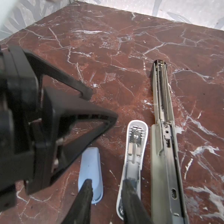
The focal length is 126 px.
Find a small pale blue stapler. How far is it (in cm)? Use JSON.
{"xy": [90, 166], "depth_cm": 14.9}
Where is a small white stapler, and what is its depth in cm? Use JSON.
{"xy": [134, 147], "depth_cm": 17.1}
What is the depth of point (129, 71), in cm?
29.0
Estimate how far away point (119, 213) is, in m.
0.153
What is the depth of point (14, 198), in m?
0.072
